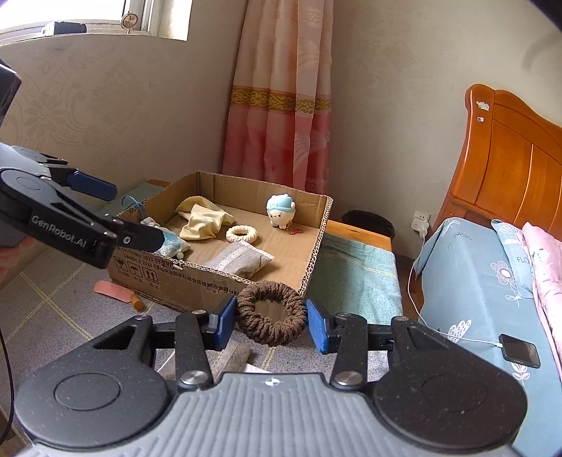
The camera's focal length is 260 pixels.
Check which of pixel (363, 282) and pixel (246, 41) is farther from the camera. pixel (246, 41)
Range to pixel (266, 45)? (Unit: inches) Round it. 27
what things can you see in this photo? there's an open box with cloth, a small toy and other bits in it, a brown braided ring, a phone with a cable, a wooden bed, a pink curtain and black robot grippers.
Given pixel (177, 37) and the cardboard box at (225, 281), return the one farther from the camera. pixel (177, 37)
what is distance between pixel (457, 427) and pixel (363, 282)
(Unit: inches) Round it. 14
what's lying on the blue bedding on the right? a dark phone with a white cable
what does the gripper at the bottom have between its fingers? it's got a brown braided ring between its blue fingertips.
